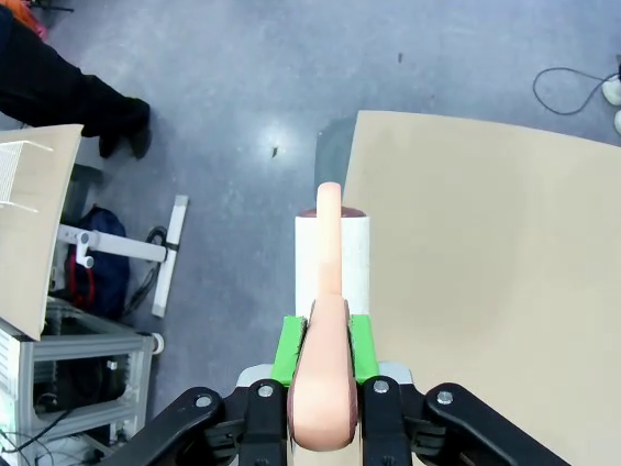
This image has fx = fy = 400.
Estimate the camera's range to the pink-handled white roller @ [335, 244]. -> Roughly 17.3 cm
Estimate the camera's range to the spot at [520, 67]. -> Roughly 131.7 cm
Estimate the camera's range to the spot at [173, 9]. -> Roughly 192.7 cm
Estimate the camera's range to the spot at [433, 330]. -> Roughly 43.5 cm
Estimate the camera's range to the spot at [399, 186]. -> Roughly 47.5 cm
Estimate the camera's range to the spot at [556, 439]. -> Roughly 36.6 cm
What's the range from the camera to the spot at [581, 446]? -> Roughly 35.3 cm
